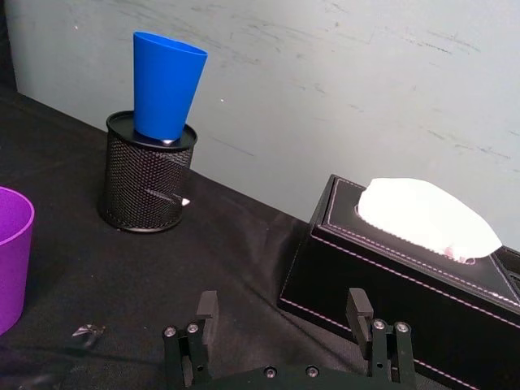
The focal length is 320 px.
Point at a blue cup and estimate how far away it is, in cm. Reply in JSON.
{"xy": [166, 84], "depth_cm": 26.2}
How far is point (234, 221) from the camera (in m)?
0.382
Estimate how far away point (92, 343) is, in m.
0.210
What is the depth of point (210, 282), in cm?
28.7
